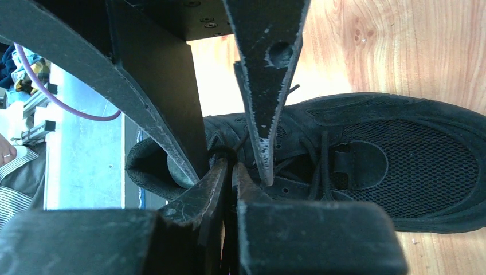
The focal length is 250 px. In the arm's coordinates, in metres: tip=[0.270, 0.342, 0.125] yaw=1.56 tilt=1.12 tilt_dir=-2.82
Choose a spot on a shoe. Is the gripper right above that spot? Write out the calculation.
Shoe: at (385, 149)
Where the gripper would land: (230, 165)
Gap right in the picture: about 0.079 m
Gap up in the picture: about 0.008 m
Picture right, in the arm's axes = (cos(yaw), sin(yaw)) = (cos(1.56), sin(1.56)) = (0.011, 1.000)
Picture up, in the arm's axes = (-sin(yaw), cos(yaw)) = (-1.000, 0.011)
Move = gap right * picture right + gap up * picture up = 0.079 * (0.011, 1.000) + 0.008 * (-1.000, 0.011) = (-0.007, 0.079) m
Goal = tip + move = (0.270, 0.342) + (-0.007, 0.079) = (0.263, 0.421) m
Distance to move = sqrt((-0.007)^2 + 0.079^2) = 0.079 m
Lined up (within 0.02 m)? 0.079 >= 0.02, so no
